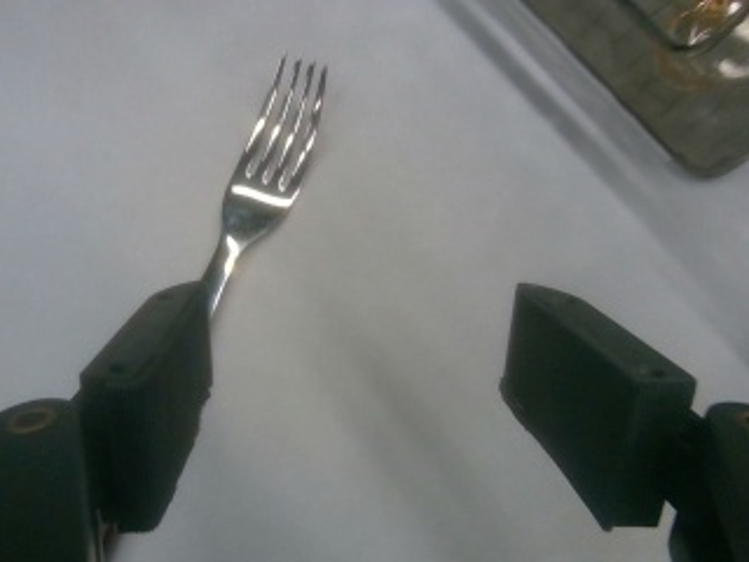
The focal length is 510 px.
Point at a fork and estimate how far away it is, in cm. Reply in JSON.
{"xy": [268, 179], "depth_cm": 18.1}
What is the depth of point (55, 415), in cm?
6.6
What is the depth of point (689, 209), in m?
0.172
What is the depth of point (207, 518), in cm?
15.7
